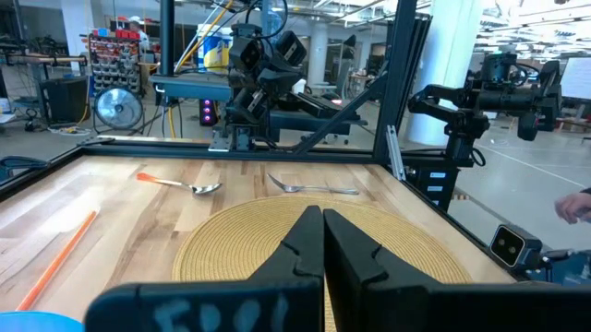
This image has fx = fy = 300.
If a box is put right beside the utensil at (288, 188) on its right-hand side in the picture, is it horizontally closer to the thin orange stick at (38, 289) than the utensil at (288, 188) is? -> no
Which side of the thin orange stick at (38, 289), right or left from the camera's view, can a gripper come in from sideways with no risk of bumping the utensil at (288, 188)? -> left
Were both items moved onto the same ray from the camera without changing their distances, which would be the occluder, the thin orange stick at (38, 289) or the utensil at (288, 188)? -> the thin orange stick
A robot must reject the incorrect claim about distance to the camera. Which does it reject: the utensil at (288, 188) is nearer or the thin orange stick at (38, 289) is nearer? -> the utensil is nearer
